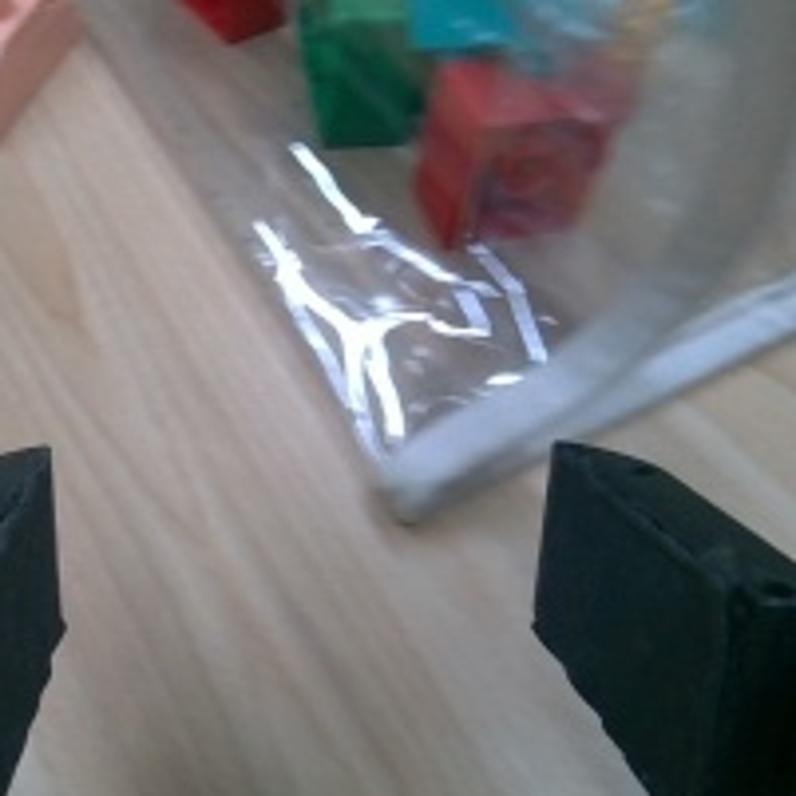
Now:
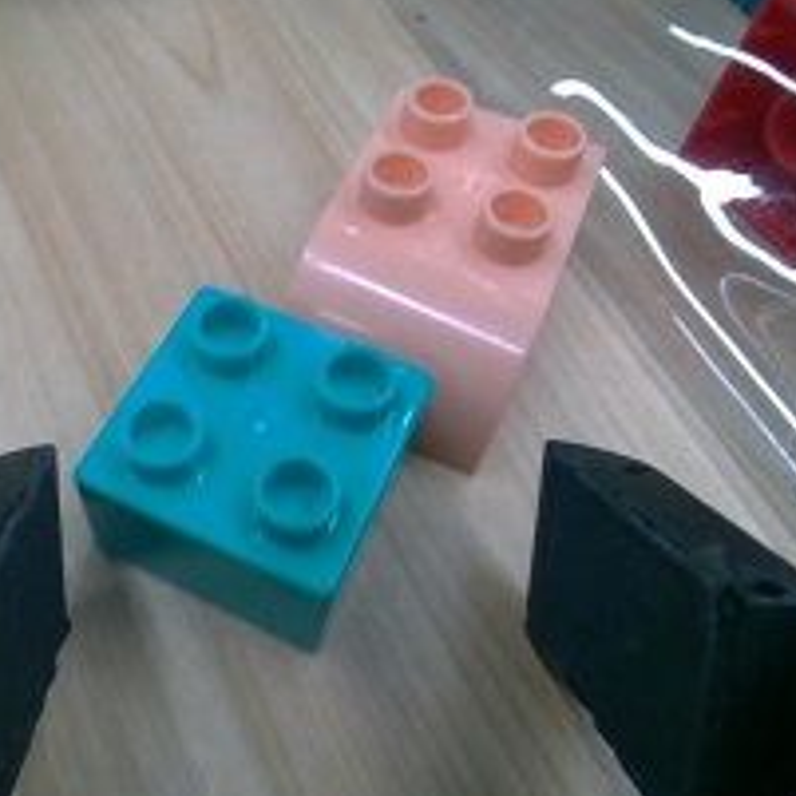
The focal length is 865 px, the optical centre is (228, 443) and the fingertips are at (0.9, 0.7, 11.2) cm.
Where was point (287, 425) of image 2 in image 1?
out of view
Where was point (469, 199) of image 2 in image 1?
out of view
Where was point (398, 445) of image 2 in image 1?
out of view
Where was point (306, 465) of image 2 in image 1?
out of view
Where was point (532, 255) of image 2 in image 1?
[0, 14]
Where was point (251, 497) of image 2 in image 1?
out of view
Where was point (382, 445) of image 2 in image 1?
out of view
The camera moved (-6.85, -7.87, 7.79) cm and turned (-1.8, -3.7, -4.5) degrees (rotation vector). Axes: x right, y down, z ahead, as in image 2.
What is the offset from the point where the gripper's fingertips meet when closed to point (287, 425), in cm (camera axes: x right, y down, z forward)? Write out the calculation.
Match in image 1: out of view, so can't triangulate
Depth ~ 9.8 cm
Right of the camera = (x - centre x) * depth / focal length = (287 - 228) * 9.8 / 865 = 0.7 cm
Down from the camera = (y - centre y) * depth / focal length = (425 - 443) * 9.8 / 865 = -0.2 cm
From the fingertips = (right, down, depth) - fingertips = (0.7, -0.2, 9.8) - (0.9, 0.7, 11.2) = (-0.2, -0.9, -1.4) cm
If I closed now, would that point be between the fingertips? maybe
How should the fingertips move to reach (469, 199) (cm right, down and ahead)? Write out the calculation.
Match in image 1: out of view, so can't triangulate
Depth ~ 11.5 cm
Right of the camera = (x - centre x) * depth / focal length = (469 - 228) * 11.5 / 865 = 3.2 cm
Down from the camera = (y - centre y) * depth / focal length = (199 - 443) * 11.5 / 865 = -3.2 cm
From the fingertips = (right, down, depth) - fingertips = (3.2, -3.2, 11.5) - (0.9, 0.7, 11.2) = (2.3, -3.9, 0.3) cm
If I closed now, would that point be between the fingertips? no
